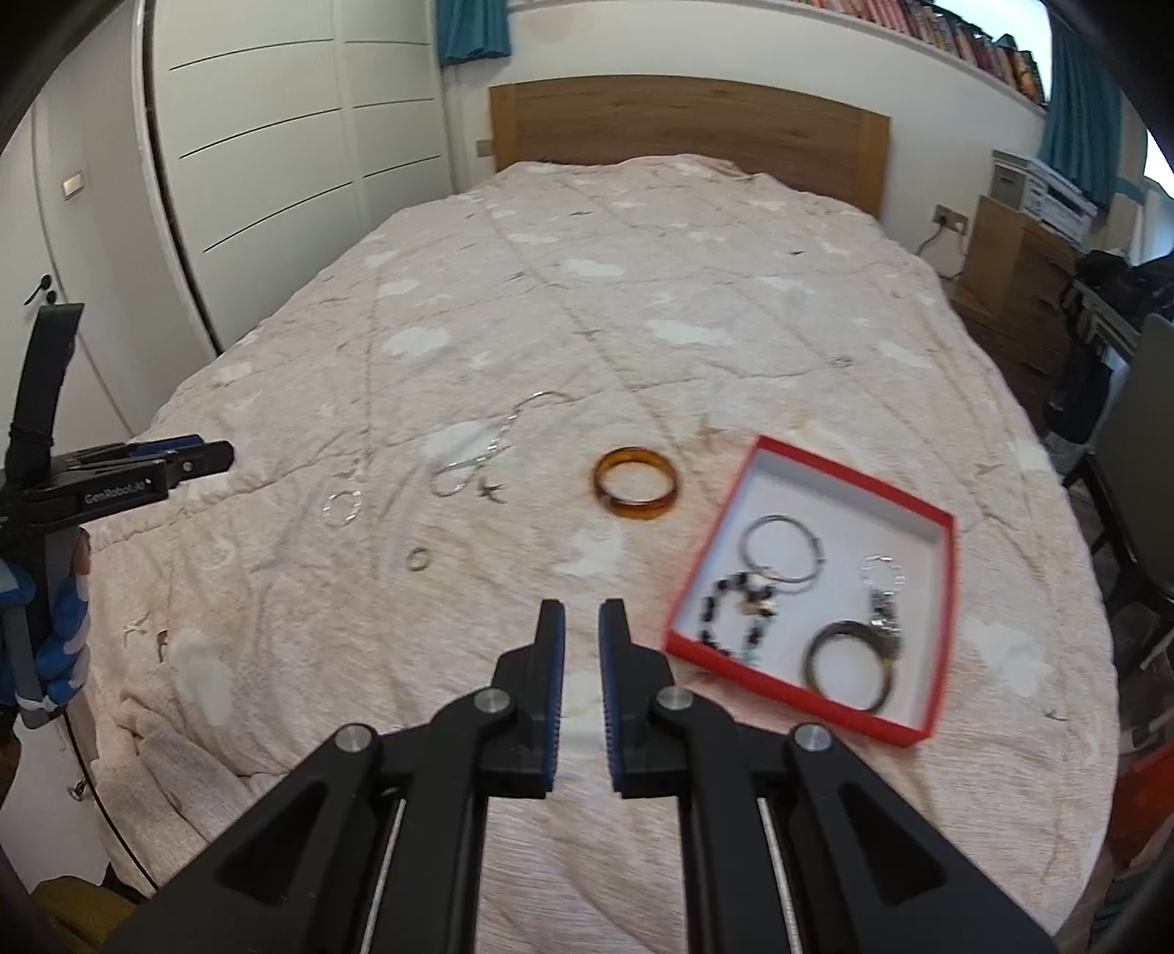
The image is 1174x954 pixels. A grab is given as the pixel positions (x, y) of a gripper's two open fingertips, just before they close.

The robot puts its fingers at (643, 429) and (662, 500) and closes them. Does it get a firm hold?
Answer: No

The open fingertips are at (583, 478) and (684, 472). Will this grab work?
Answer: Yes

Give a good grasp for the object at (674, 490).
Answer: [[583, 477], [687, 484]]

